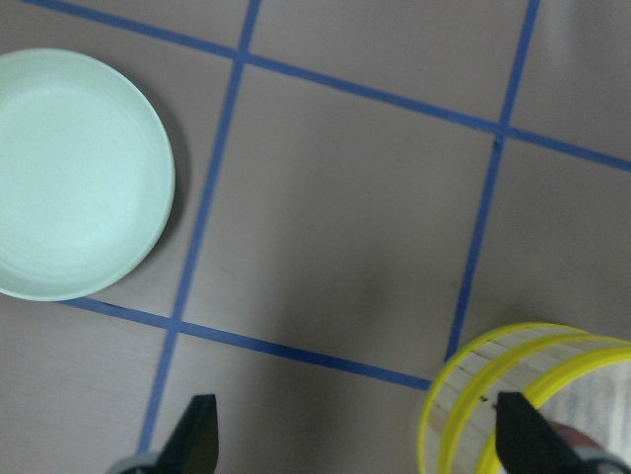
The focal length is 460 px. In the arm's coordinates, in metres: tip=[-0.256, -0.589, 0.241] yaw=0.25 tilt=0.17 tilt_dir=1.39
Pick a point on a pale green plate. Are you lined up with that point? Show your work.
Pale green plate: pixel (86, 158)
Spot straight below the gripper: (312, 317)
Offset right in the image ≈ -0.196 m
Offset up in the image ≈ 0.140 m
Image right, in the arm's axes = (cos(yaw), sin(yaw)) = (cos(0.25), sin(0.25)) = (0.969, 0.247)
Image up, in the arm's axes = (-sin(yaw), cos(yaw)) = (-0.247, 0.969)
Move = offset right × image right + offset up × image up = -0.196 × (0.969, 0.247) + 0.140 × (-0.247, 0.969) = (-0.225, 0.087) m
New position = tip + move = (-0.256, -0.589) + (-0.225, 0.087) = (-0.481, -0.502) m
Distance to move = √((-0.225)² + 0.087²) = 0.241 m
Lined up (within 0.02 m)? 0.241 ≥ 0.02, so no
